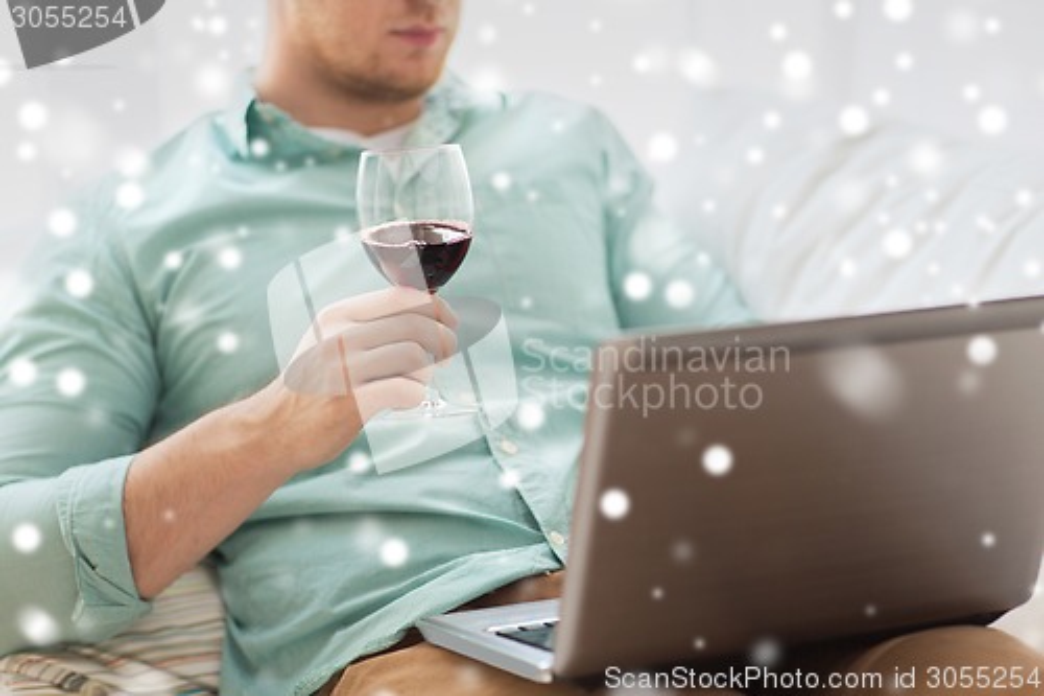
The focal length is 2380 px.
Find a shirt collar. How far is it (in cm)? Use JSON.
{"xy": [303, 143], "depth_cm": 193.1}
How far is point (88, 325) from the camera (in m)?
1.79
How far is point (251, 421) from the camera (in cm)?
164.3
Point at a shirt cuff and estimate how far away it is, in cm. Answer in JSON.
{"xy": [99, 548], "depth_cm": 166.2}
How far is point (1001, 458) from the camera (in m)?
1.44
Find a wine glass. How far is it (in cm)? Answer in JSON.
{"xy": [416, 226], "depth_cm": 161.6}
